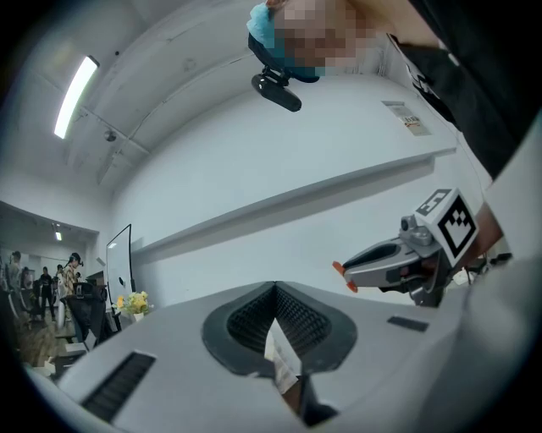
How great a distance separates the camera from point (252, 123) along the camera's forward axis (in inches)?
40.80

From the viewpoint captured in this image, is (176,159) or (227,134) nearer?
(227,134)

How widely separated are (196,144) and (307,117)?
1136mm

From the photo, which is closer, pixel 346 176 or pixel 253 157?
pixel 346 176

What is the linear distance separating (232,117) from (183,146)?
65.5 cm

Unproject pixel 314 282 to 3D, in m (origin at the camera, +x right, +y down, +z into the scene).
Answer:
(0.280, 0.437, 0.773)

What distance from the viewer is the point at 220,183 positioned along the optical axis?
0.93m

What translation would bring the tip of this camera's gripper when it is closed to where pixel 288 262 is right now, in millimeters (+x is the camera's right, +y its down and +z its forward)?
(100, 258, 733)

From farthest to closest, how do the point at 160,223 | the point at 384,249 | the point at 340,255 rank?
1. the point at 160,223
2. the point at 340,255
3. the point at 384,249

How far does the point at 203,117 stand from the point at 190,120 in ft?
0.99

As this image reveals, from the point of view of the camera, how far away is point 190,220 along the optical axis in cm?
90.6

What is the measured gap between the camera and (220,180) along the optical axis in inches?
36.75

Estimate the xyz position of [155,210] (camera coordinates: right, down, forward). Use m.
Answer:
(-1.213, -0.075, 1.051)

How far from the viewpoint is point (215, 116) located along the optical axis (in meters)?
1.21

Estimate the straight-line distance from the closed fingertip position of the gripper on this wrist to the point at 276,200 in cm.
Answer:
78.6

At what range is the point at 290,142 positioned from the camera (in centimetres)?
89.9

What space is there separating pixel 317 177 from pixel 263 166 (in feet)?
1.26

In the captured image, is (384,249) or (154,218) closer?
(384,249)

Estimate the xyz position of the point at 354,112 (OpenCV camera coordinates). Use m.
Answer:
(0.763, -0.978, 0.870)

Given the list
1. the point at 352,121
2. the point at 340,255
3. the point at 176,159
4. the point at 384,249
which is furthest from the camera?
the point at 176,159

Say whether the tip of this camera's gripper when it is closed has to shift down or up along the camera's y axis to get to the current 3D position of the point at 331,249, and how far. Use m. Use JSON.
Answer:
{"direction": "down", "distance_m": 0.166}

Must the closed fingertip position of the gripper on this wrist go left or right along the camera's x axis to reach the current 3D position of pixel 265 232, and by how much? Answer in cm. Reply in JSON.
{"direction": "left", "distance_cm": 5.9}

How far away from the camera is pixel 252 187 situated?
2.813 ft

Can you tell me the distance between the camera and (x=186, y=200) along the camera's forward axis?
0.97 m

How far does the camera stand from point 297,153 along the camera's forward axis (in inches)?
33.97

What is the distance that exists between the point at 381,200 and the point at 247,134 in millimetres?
1226

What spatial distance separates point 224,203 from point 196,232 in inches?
17.95
